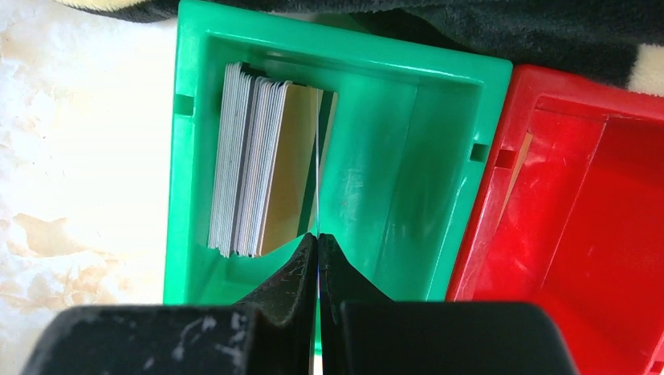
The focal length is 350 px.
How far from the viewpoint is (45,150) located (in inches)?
7.82

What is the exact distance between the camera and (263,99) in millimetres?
150

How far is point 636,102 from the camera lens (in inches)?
5.05

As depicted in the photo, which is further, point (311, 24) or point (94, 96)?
point (94, 96)

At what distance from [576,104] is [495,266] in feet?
0.44

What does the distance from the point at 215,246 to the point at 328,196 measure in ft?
0.26

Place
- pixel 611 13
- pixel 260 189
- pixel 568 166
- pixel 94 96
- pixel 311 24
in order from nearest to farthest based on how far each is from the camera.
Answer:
pixel 611 13 < pixel 311 24 < pixel 260 189 < pixel 94 96 < pixel 568 166

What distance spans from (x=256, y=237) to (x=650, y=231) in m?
0.20

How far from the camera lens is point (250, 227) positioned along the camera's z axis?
0.541 ft

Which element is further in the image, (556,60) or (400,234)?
(400,234)

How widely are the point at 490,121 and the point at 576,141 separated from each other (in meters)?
0.12

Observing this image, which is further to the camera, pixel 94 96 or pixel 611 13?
pixel 94 96

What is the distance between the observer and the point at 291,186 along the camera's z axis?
0.18m

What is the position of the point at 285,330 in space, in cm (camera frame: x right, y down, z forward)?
(-0.6, 1.8, 4.2)

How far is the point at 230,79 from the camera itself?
14.2 centimetres

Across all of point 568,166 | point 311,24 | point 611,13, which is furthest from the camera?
point 568,166

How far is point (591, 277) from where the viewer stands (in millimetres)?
207

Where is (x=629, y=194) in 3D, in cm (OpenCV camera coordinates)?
(16.4, 0.4, 19.1)

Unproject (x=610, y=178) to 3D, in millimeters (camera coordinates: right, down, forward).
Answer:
(164, -5, 203)

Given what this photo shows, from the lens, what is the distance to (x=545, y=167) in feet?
0.72

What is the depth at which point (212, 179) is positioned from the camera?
5.94 inches

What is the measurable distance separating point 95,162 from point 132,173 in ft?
0.07

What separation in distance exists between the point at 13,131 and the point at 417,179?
0.23 metres
